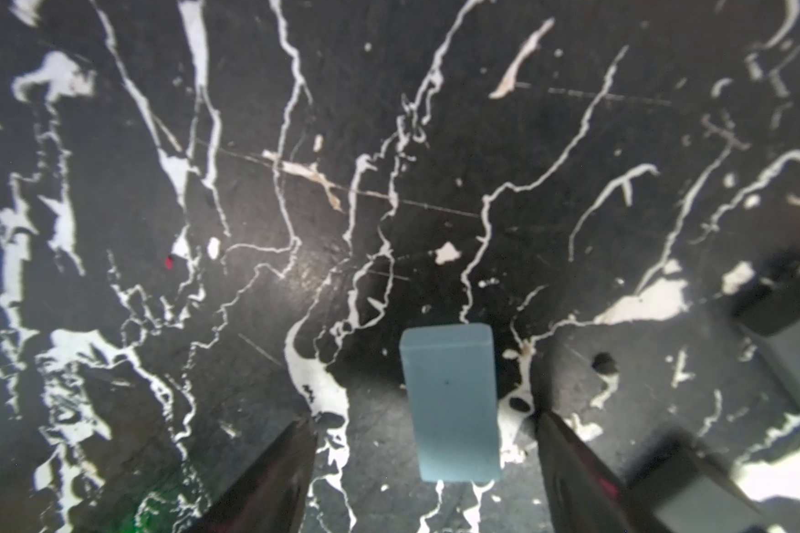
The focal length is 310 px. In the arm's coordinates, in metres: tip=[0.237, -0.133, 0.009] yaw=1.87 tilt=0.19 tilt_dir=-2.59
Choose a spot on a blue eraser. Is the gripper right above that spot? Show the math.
Blue eraser: at (448, 364)
Where the gripper would land: (429, 430)
Error right in the picture ≈ 0.005 m
Error up in the picture ≈ 0.028 m
Picture right, in the arm's axes = (cos(yaw), sin(yaw)) = (cos(1.87), sin(1.87)) = (-0.295, 0.956)
Picture up, in the arm's axes = (-sin(yaw), cos(yaw)) = (-0.956, -0.295)
Move = error right * picture right + error up * picture up = 0.005 * (-0.295, 0.956) + 0.028 * (-0.956, -0.295) = (-0.028, -0.003) m
New position = tip + move = (0.237, -0.133) + (-0.028, -0.003) = (0.209, -0.136) m
Distance to move = sqrt((-0.028)^2 + (-0.003)^2) = 0.028 m
Lined up (within 0.02 m)? 0.028 >= 0.02, so no
